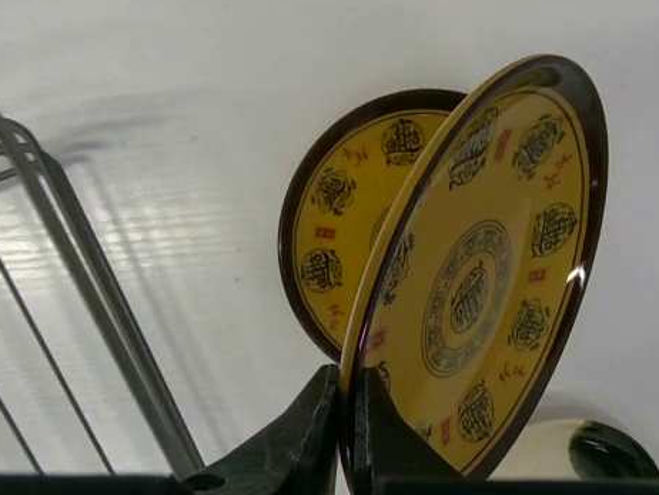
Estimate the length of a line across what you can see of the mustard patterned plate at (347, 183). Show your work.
Real size ≈ 12.0 cm
Edge pixels: (294, 311), (400, 91)
Size in pixels = sqrt((400 - 294)^2 + (311 - 91)^2) = 244 px
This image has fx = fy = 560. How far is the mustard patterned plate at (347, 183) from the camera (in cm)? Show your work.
Depth = focal length * real size / size in pixels = 560 * 12.0 / 244 = 27.5 cm
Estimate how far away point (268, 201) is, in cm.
28.4
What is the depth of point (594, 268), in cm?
32.0
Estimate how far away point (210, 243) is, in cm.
28.3
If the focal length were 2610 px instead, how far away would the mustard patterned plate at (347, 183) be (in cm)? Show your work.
Depth = focal length * real size / size in pixels = 2610 * 12.0 / 244 = 128.4 cm
